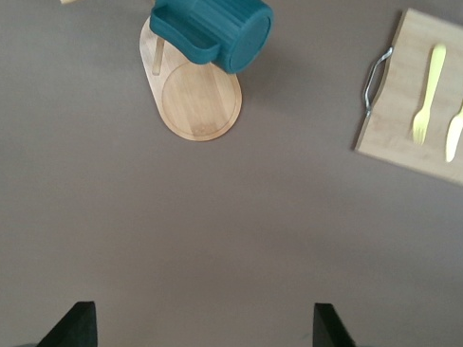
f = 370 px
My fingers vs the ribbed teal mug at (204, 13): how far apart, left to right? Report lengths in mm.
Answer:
12 mm left
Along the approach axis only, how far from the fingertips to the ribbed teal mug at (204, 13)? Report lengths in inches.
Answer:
Approx. 8 in
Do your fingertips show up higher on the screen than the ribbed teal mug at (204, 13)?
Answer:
No
